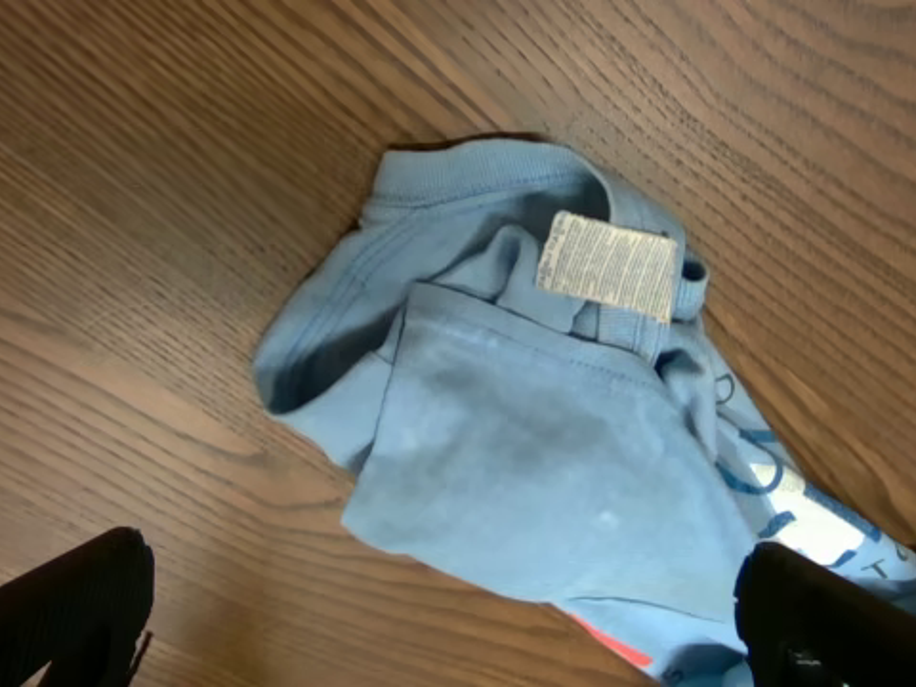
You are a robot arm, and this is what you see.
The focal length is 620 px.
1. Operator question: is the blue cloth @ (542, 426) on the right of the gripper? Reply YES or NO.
YES.
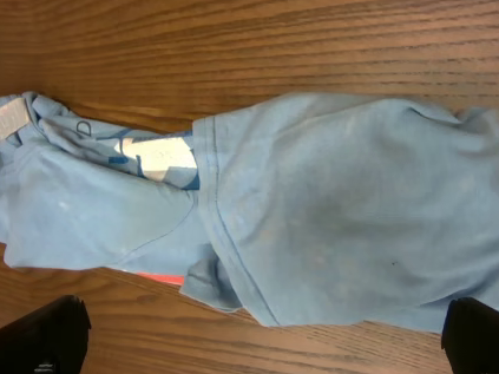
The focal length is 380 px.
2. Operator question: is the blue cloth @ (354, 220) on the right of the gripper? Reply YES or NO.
YES.
